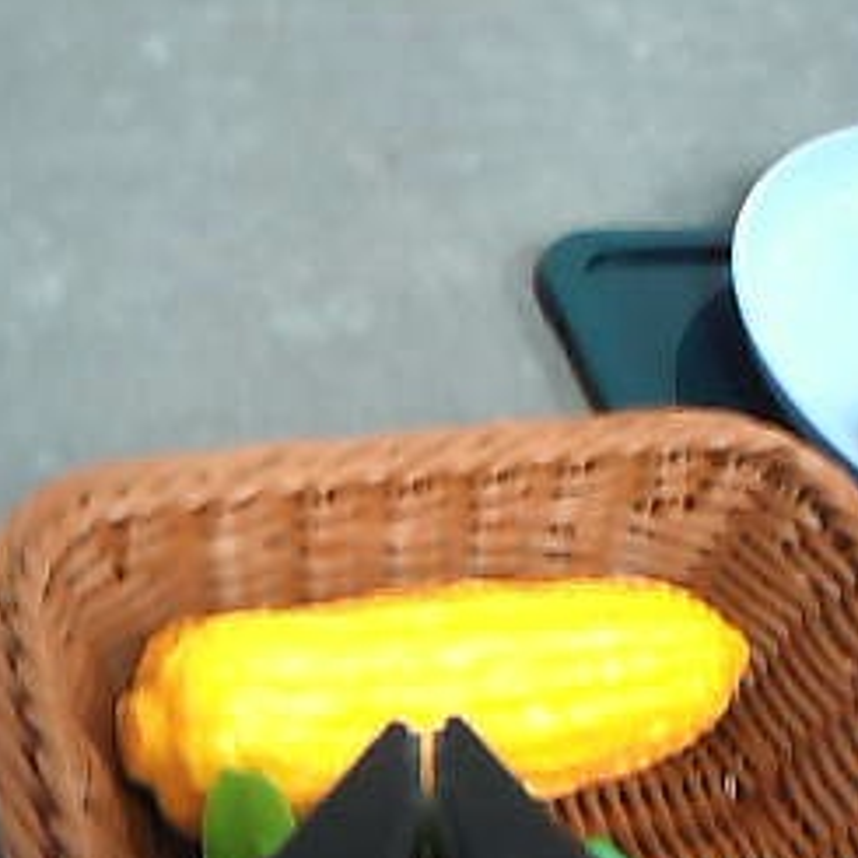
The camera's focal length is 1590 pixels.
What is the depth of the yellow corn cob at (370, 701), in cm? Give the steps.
True size ≈ 13.7 cm
Endpoints: (121, 724), (745, 667)
Size in the image = √((745 - 121)² + (724 - 667)²) = 627 px
Depth = focal length × true size / size in the image = 1590 × 13.7 / 627 = 34.7 cm
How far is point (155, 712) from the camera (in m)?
0.301
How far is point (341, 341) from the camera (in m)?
0.463
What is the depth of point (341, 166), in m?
0.522
